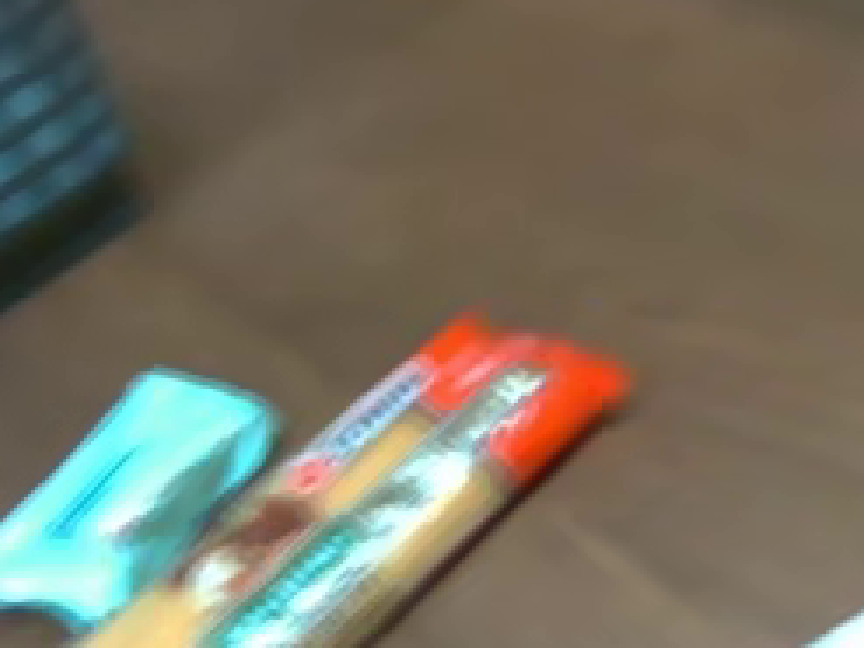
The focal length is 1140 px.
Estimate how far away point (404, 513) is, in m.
0.43
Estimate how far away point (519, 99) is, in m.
0.68
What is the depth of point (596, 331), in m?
0.53
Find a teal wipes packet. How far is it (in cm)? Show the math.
Position in the image: (99, 530)
Edge pixels: (24, 608), (232, 391)
Apparent span = sqrt((232 - 24)^2 + (608 - 391)^2) = 301 px
Physical span ≈ 12.5 cm
Distance from the camera = focal length * physical span / apparent span = 1140 * 12.5 / 301 = 47.3 cm
